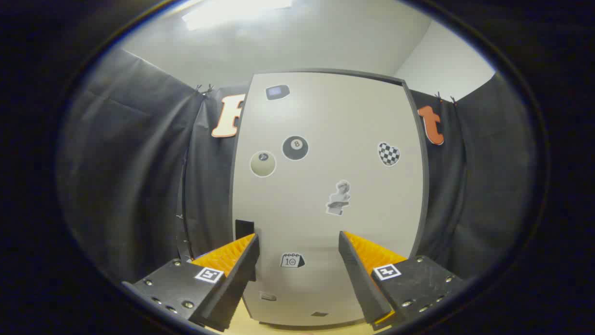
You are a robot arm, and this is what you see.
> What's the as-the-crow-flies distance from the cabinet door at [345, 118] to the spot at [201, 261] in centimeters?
24.1 centimeters
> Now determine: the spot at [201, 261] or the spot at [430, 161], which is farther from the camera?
the spot at [430, 161]
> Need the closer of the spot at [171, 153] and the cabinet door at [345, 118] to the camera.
the cabinet door at [345, 118]
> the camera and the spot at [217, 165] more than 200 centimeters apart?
no
